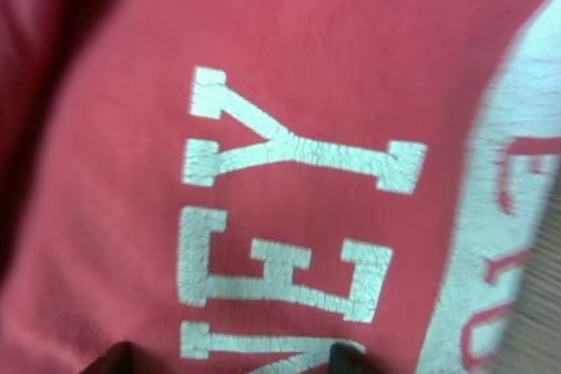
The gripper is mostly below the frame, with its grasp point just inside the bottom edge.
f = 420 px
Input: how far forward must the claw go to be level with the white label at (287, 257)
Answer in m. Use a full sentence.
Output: Along where the gripper points, the separation between its tips and the white label at (287, 257) is 0.007 m.
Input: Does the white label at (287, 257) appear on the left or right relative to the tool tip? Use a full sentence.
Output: From the hand's current position, the white label at (287, 257) is to the right.
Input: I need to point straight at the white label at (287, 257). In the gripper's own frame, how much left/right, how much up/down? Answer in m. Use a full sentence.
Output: To center the white label at (287, 257) on the tool axis, the gripper moves 0.010 m to the right and 0.023 m up.
